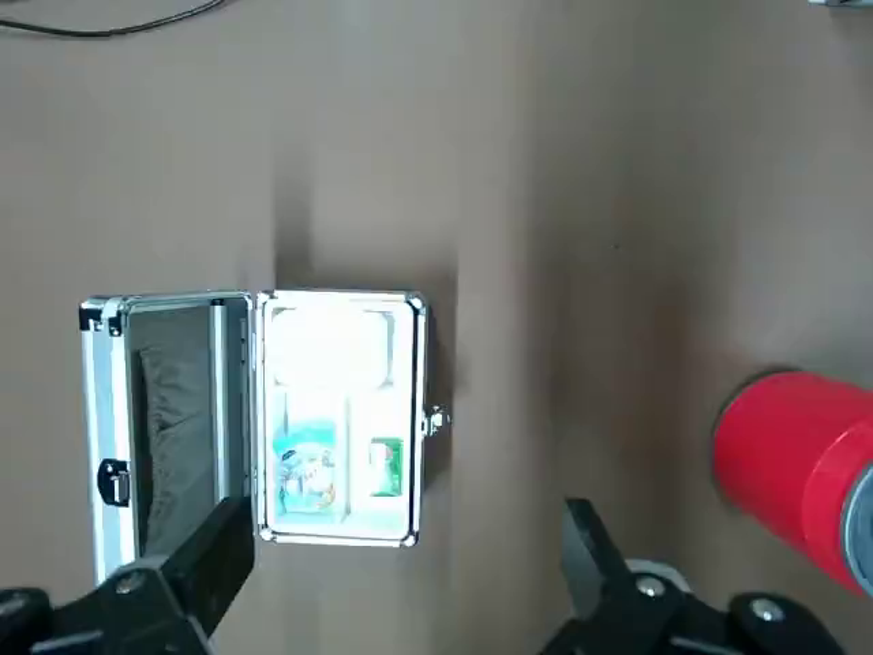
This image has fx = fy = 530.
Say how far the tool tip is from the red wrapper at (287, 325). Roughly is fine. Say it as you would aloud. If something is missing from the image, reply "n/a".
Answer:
n/a
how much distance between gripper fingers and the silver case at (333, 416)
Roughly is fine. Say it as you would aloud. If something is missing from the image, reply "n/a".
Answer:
Forty centimetres
